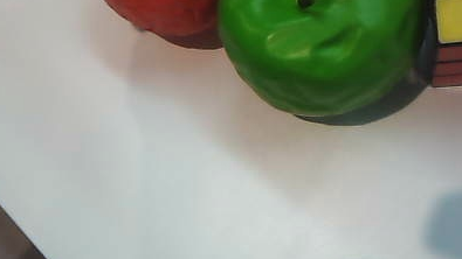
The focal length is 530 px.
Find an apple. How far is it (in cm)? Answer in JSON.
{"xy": [323, 4], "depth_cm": 18.6}
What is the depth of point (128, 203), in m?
0.28
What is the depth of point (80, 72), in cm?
30.7
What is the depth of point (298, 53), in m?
0.19
